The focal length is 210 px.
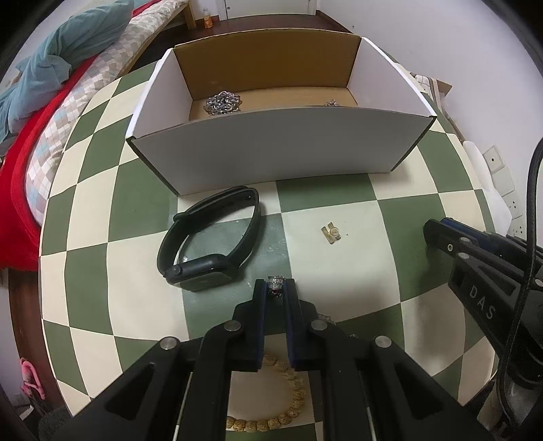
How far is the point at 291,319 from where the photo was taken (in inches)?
3.23

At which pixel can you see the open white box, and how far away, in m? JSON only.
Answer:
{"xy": [271, 146], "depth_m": 0.110}

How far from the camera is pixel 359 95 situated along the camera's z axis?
6.43 inches

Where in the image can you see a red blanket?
(20, 203)

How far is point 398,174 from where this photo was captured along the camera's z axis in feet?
0.501

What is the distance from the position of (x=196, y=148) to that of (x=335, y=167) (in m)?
0.094

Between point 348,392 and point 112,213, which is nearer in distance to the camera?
point 348,392

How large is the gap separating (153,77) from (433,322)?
0.278m

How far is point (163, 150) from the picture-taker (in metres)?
0.095

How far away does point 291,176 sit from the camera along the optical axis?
147 mm

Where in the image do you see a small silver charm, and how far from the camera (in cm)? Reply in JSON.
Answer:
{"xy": [275, 282], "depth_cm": 12.5}

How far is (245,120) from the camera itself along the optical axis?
0.287ft

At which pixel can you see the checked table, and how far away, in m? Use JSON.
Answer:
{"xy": [339, 196], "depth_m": 0.146}

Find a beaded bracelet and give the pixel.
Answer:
(292,397)

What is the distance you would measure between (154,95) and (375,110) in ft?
0.437

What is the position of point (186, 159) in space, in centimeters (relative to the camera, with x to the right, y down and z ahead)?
(-5.0, -4.1, 10.8)

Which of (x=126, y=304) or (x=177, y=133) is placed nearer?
(x=177, y=133)

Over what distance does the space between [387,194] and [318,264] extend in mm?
81

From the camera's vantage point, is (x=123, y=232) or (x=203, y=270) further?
(x=123, y=232)

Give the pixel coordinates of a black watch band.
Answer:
[203,244]

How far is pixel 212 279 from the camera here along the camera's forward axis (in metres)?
0.114

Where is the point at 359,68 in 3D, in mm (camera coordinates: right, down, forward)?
(84, -157, 144)

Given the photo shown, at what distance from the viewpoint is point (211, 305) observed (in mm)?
126
